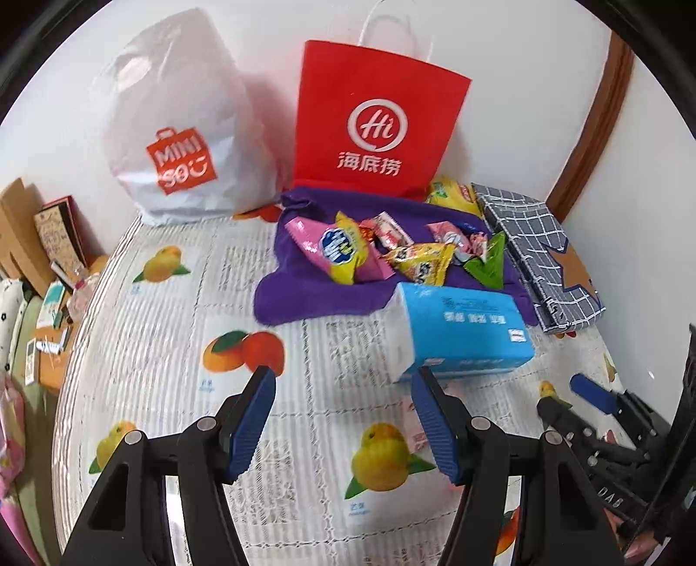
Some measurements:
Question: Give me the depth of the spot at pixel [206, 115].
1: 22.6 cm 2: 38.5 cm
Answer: 1

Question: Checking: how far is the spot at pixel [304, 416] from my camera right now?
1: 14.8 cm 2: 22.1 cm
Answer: 2

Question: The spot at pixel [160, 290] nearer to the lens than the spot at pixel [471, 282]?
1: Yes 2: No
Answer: 1

